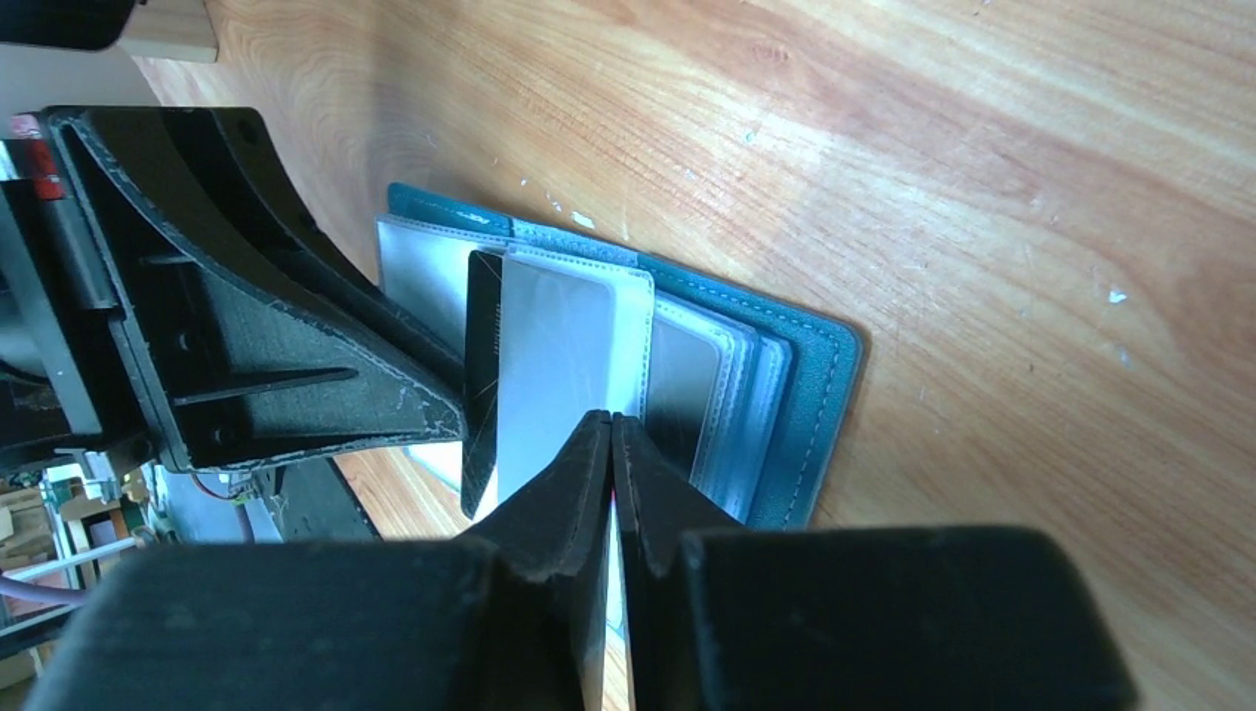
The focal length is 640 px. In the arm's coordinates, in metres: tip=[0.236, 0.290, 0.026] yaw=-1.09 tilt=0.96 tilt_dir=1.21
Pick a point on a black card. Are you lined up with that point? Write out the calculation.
Black card: at (482, 371)
Going straight down, the gripper lands at: (651, 410)
Gap right in the picture ≈ -0.048 m
Gap up in the picture ≈ 0.006 m
Picture right, in the arm's axes = (cos(yaw), sin(yaw)) = (cos(-1.09), sin(-1.09)) = (0.462, -0.887)
Picture up, in the arm's axes = (-sin(yaw), cos(yaw)) = (0.887, 0.462)
Move = gap right × picture right + gap up × picture up = -0.048 × (0.462, -0.887) + 0.006 × (0.887, 0.462) = (-0.017, 0.045) m
New position = tip + move = (0.236, 0.290) + (-0.017, 0.045) = (0.219, 0.335) m
Distance to move = √((-0.017)² + 0.045²) = 0.048 m
Lined up (within 0.02 m)? 0.048 ≥ 0.02, so no
